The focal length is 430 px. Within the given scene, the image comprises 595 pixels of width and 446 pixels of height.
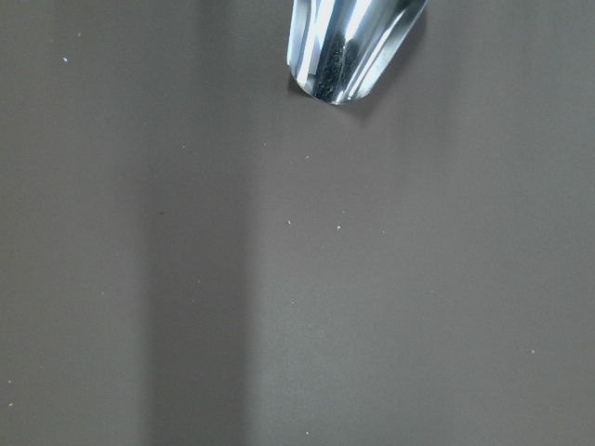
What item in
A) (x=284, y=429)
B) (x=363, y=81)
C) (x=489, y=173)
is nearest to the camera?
(x=363, y=81)

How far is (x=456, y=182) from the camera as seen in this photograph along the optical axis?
1.150ft

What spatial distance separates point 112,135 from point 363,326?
0.26 m

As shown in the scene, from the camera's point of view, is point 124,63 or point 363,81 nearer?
point 363,81

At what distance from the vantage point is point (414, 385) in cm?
36.6

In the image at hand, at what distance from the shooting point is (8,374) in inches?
14.85

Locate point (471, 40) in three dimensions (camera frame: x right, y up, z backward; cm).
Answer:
(13.7, 14.4, -34.1)

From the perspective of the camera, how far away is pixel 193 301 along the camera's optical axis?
0.37 meters

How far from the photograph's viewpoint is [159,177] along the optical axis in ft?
1.18

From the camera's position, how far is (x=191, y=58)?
1.147 feet

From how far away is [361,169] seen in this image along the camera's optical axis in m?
0.35

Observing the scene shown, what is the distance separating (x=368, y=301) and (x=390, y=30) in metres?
0.21

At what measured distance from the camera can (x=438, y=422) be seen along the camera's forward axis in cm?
36.8

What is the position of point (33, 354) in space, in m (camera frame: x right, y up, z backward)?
(-0.232, -0.116, -0.375)

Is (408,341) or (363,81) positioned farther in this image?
(408,341)

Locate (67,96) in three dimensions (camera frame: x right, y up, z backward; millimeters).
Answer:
(-192, 104, -355)

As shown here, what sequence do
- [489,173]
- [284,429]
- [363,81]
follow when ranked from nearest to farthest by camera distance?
[363,81] < [489,173] < [284,429]

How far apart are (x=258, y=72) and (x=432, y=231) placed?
0.634 ft

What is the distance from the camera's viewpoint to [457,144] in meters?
0.35

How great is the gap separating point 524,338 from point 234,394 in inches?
9.86

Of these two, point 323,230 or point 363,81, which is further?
point 323,230

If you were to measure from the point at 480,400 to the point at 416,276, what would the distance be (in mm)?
121

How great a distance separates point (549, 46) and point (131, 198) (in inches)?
14.18
